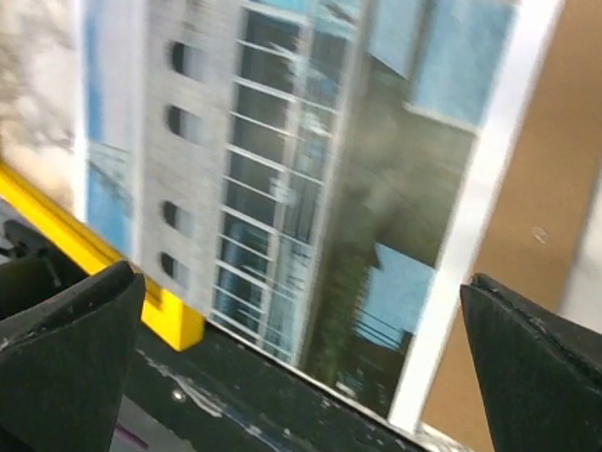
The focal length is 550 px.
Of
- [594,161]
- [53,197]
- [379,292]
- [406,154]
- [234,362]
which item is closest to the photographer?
[594,161]

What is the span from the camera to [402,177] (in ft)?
0.810

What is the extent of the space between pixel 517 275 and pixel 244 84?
0.171 meters

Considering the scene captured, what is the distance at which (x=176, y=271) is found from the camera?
38.1 centimetres

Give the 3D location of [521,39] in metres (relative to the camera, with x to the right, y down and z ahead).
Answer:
(0.082, -0.069, 0.197)

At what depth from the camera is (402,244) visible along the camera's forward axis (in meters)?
0.257

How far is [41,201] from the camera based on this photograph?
0.499m

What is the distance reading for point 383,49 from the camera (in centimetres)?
23.6

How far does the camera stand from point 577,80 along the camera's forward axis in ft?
0.617

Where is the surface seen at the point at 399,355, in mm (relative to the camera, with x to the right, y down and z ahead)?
(50, 65, 277)

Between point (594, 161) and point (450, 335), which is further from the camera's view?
point (450, 335)

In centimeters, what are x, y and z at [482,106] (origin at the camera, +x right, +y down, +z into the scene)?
(7.3, -4.7, 21.4)

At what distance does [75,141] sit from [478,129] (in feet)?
1.097

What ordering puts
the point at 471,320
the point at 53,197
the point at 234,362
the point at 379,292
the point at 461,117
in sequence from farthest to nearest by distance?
the point at 53,197 → the point at 234,362 → the point at 379,292 → the point at 461,117 → the point at 471,320

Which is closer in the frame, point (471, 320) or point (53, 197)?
point (471, 320)

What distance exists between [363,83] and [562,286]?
0.122 m

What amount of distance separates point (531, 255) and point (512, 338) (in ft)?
0.385

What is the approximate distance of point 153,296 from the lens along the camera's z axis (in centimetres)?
38.9

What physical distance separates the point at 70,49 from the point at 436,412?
1.171ft

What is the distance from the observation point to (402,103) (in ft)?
0.776

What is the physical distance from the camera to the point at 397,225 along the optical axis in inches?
10.04

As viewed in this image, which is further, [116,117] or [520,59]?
[116,117]

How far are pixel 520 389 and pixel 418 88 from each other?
0.502 ft
